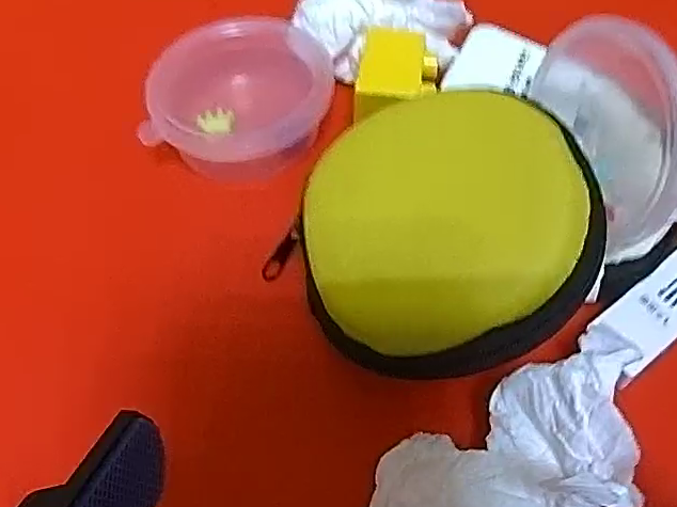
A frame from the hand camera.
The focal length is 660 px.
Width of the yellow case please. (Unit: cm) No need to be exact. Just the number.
7
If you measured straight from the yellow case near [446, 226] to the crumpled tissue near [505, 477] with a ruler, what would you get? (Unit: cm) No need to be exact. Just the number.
6
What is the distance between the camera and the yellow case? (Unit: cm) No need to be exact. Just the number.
15
